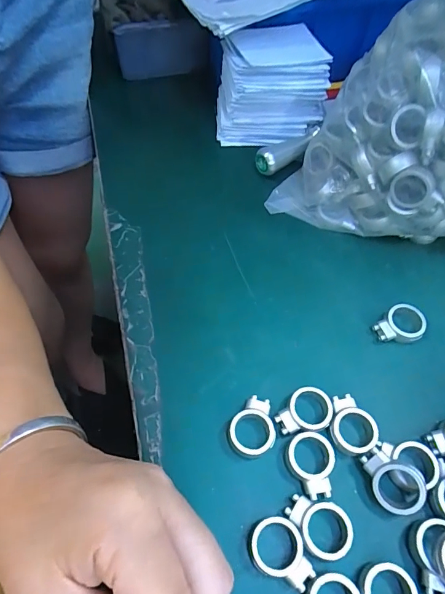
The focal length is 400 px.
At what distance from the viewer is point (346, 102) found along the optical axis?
0.927 ft

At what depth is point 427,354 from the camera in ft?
0.86

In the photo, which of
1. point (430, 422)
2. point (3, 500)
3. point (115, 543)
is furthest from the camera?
point (430, 422)

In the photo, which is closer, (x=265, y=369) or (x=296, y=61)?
(x=265, y=369)

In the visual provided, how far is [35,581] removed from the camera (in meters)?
0.14

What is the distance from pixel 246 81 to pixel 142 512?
0.30 metres

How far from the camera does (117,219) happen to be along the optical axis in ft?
1.04

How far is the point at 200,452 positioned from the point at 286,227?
0.18m

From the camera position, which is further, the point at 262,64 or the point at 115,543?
the point at 262,64

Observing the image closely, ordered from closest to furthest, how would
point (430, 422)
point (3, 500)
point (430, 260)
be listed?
point (3, 500), point (430, 422), point (430, 260)

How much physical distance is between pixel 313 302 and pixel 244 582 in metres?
0.17

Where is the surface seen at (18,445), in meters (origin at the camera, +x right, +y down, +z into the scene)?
(-0.092, 0.067, 0.177)

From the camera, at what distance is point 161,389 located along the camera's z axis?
0.804 feet

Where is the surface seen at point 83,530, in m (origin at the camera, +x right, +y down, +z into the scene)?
(-0.049, 0.082, 0.138)

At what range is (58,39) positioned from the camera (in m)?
0.36

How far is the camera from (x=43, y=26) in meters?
0.35

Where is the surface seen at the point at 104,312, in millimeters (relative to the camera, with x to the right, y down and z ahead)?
(-306, 41, 1020)

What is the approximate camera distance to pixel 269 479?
0.716 ft

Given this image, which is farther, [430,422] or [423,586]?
[430,422]

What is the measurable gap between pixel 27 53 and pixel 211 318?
29.4 centimetres

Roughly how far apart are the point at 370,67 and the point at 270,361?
21.2 centimetres

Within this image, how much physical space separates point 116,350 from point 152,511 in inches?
36.59

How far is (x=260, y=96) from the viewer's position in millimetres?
325
